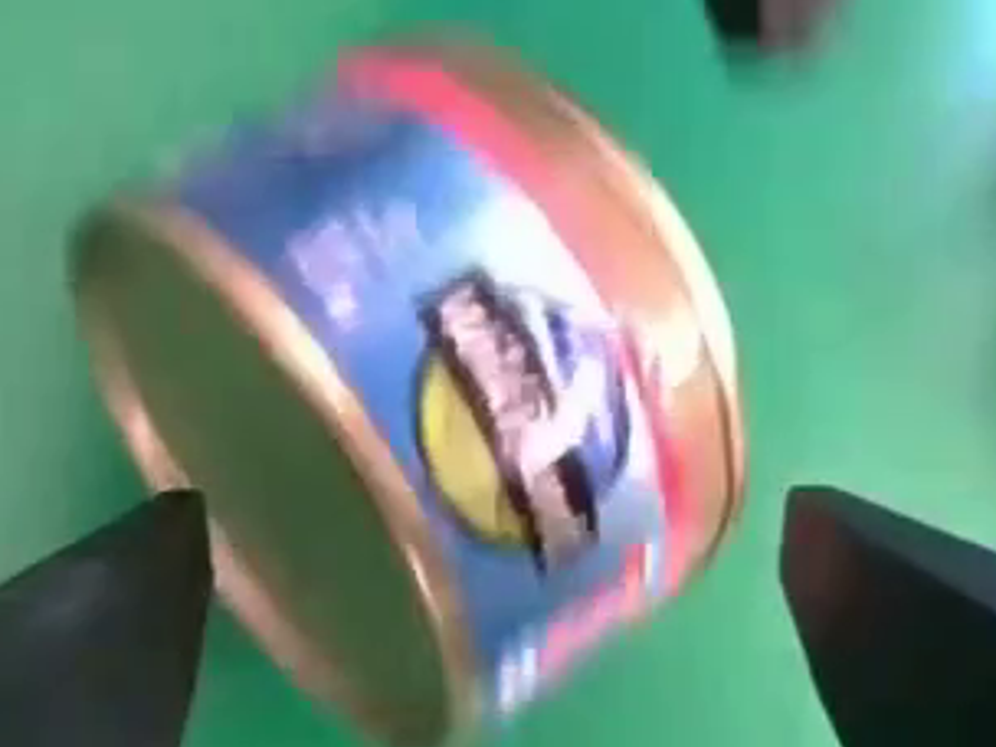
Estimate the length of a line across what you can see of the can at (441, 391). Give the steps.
Real span ≈ 6.8 cm
Edge pixels: (265, 118), (600, 639)
Apparent span = √((600 - 265)² + (639 - 118)²) = 619 px
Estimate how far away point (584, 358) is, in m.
0.105
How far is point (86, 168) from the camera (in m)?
0.195
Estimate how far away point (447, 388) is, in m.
0.100
